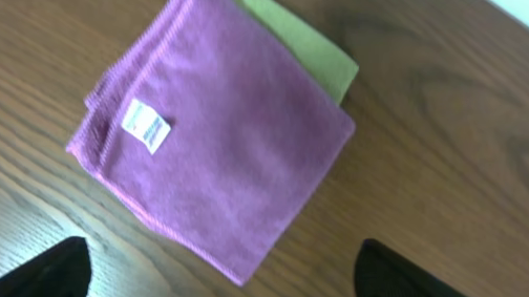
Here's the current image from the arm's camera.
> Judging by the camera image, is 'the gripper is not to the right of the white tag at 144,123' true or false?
False.
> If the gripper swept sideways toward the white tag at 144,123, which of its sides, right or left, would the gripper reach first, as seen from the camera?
Right.
